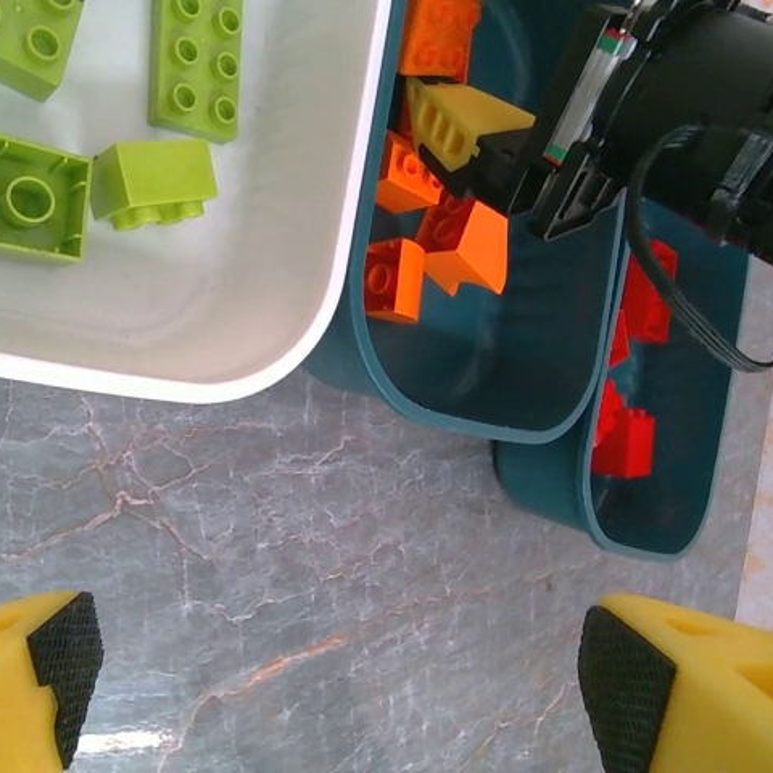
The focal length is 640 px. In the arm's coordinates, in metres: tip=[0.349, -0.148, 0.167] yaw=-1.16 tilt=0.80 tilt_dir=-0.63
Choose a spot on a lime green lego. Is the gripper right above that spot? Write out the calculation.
Lime green lego: at (15, 41)
Where the gripper would land: (36, 468)
Gap right in the image: about -0.007 m
Gap up in the image: about 0.130 m
Image right, in the arm's axes = (cos(yaw), sin(yaw)) = (cos(-1.16), sin(-1.16)) = (0.399, -0.917)
Image up, in the arm's axes = (-sin(yaw), cos(yaw)) = (0.917, 0.399)
Move = gap right * image right + gap up * image up = -0.007 * (0.399, -0.917) + 0.130 * (0.917, 0.399) = (0.116, 0.058) m
Target = tip + move = (0.349, -0.148) + (0.116, 0.058) = (0.465, -0.090) m
Distance to move = sqrt(0.116^2 + 0.058^2) = 0.130 m
Lined up (within 0.02 m)? 0.130 >= 0.02, so no
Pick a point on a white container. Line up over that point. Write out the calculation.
White container: at (202, 310)
Where the gripper would land: (36, 468)
Gap right in the image: about 0.056 m
Gap up in the image: about 0.053 m
Image right, in the arm's axes = (cos(yaw), sin(yaw)) = (cos(-1.16), sin(-1.16)) = (0.399, -0.917)
Image up, in the arm's axes = (-sin(yaw), cos(yaw)) = (0.917, 0.399)
Move = gap right * image right + gap up * image up = 0.056 * (0.399, -0.917) + 0.053 * (0.917, 0.399) = (0.071, -0.030) m
Target = tip + move = (0.349, -0.148) + (0.071, -0.030) = (0.420, -0.178) m
Distance to move = sqrt(0.071^2 + (-0.030)^2) = 0.077 m
Already lined up (within 0.02 m)? 0.077 >= 0.02, so no
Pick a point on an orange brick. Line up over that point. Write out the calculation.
Orange brick: at (395, 264)
Where the gripper would land: (36, 468)
Gap right in the image: about 0.138 m
Gap up in the image: about 0.073 m
Image right, in the arm's axes = (cos(yaw), sin(yaw)) = (cos(-1.16), sin(-1.16)) = (0.399, -0.917)
Image up, in the arm's axes = (-sin(yaw), cos(yaw)) = (0.917, 0.399)
Move = gap right * image right + gap up * image up = 0.138 * (0.399, -0.917) + 0.073 * (0.917, 0.399) = (0.122, -0.097) m
Target = tip + move = (0.349, -0.148) + (0.122, -0.097) = (0.471, -0.245) m
Distance to move = sqrt(0.122^2 + (-0.097)^2) = 0.156 m
Already lined up (within 0.02 m)? 0.156 >= 0.02, so no
